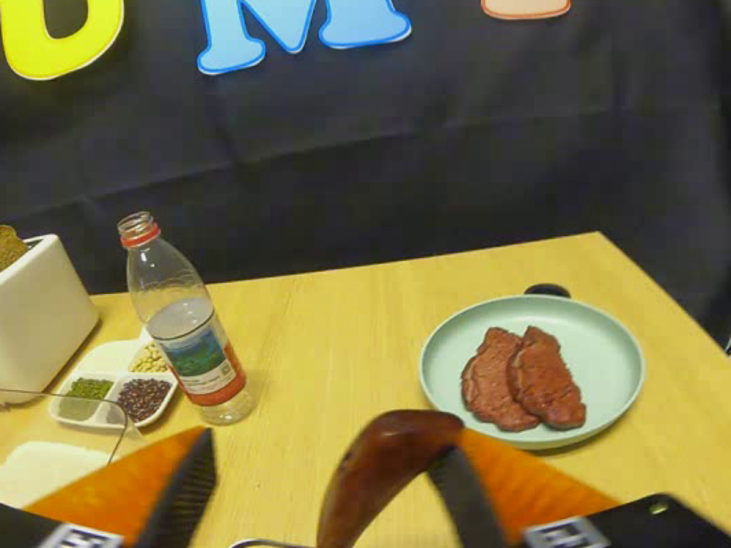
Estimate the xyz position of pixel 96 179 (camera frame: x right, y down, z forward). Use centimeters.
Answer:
(-45.2, -17.7, 63.2)

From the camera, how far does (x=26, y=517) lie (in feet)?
0.203

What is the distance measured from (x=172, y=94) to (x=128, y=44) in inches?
5.22

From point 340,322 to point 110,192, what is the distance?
18.74 inches

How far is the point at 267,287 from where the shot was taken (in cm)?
60.0

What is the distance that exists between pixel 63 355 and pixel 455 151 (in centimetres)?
65.1

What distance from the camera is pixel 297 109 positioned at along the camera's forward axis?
0.605 metres

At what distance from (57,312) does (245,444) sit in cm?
34.6

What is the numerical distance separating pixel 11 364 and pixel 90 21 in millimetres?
621

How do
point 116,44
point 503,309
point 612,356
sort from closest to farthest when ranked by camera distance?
point 612,356, point 503,309, point 116,44

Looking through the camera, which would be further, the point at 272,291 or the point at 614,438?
the point at 272,291

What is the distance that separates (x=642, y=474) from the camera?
237mm

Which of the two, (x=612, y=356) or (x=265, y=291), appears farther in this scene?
(x=265, y=291)

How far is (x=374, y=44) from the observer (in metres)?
0.567

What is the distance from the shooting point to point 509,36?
55.7cm

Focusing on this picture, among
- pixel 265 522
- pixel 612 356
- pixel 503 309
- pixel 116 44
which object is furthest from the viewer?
pixel 116 44

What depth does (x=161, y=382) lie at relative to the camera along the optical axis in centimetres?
41.9

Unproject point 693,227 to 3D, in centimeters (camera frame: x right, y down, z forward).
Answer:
(60.7, -8.1, 64.1)

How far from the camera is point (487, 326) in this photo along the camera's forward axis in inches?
16.20

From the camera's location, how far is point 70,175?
62.4cm

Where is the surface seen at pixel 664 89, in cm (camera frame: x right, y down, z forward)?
(52.3, -33.6, 56.1)

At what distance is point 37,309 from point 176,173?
32.8cm

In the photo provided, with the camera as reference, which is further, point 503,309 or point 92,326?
point 92,326
